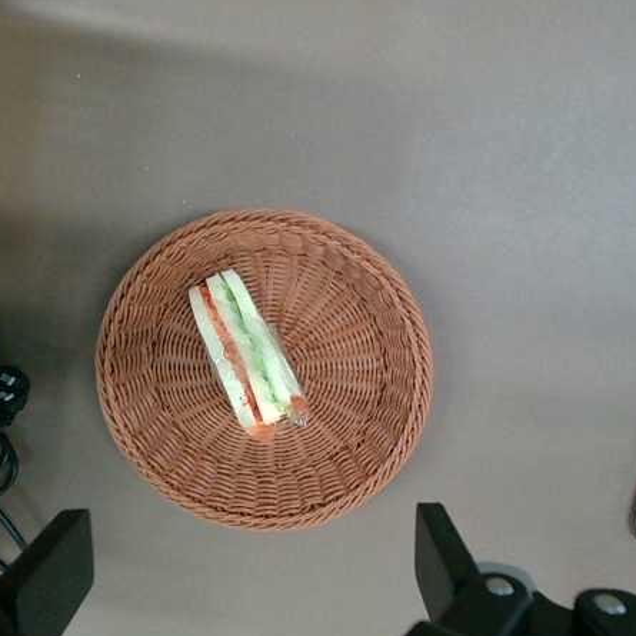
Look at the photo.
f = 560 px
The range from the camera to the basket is 53.5 cm.
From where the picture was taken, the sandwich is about 43.5 cm away.
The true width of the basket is 29.0 cm.
